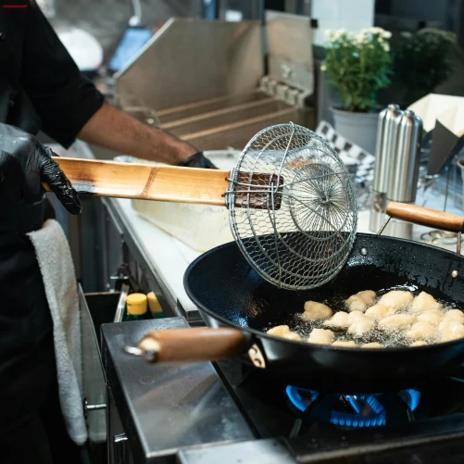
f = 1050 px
The true width of the wire mesh spider strainer is 0.18m.
From the lens, the wire mesh spider strainer is about 1.10m away.
Along the camera's viewing axis, the white towel is 1.41m out.
The actual distance between the wire mesh spider strainer at [293, 206] and the white towel at [64, 321] is close to 0.46m.
